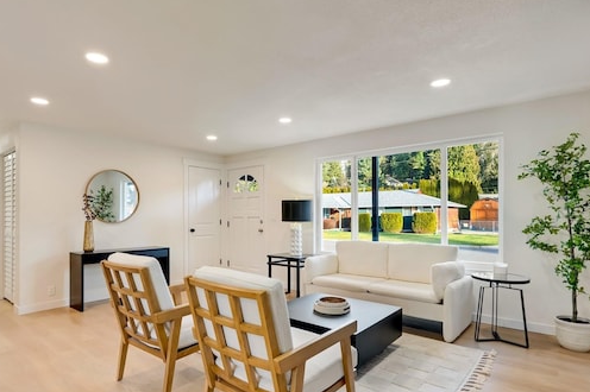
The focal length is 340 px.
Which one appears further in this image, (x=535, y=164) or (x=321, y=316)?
(x=535, y=164)

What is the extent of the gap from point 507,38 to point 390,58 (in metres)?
0.72

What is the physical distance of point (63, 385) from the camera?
87.2 inches

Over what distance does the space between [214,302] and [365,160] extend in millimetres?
3751

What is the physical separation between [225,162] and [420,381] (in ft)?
16.6

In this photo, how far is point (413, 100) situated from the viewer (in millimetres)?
3528

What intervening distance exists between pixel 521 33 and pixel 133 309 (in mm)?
3124

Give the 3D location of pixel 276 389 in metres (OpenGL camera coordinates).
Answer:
(-0.08, -0.85, -1.41)

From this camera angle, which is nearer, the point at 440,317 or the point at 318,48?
the point at 318,48

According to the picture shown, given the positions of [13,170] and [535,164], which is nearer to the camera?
[535,164]

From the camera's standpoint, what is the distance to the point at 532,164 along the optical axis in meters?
3.59

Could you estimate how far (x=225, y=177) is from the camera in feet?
21.1

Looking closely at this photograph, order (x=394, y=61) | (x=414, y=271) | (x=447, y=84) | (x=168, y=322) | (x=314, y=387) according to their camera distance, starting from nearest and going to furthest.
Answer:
(x=314, y=387), (x=168, y=322), (x=394, y=61), (x=447, y=84), (x=414, y=271)

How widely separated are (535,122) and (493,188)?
0.75 meters

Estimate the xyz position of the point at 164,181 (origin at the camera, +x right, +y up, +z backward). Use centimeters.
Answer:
(-215, 23, -542)

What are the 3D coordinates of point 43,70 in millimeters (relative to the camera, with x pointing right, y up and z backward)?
(-1978, 977, -2592)

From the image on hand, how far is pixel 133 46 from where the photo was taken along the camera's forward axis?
7.53ft

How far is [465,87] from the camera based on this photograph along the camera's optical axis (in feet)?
10.5

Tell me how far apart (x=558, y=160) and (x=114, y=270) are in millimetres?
3862

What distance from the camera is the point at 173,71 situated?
2708mm

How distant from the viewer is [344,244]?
14.9ft

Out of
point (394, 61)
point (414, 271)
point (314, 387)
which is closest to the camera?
point (314, 387)

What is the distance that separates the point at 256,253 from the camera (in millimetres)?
5859
